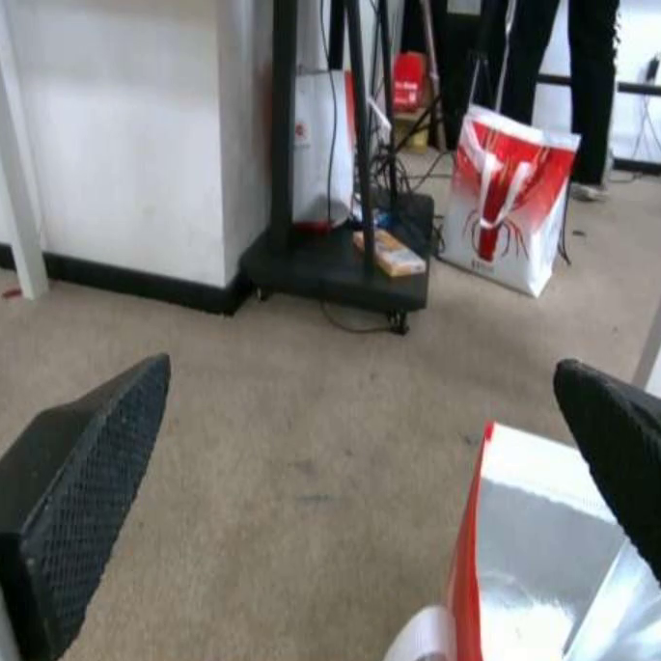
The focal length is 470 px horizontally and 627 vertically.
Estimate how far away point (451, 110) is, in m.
2.571
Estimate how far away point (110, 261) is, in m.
1.045
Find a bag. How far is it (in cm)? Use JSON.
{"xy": [507, 208], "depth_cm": 116.7}
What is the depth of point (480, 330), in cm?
106.1
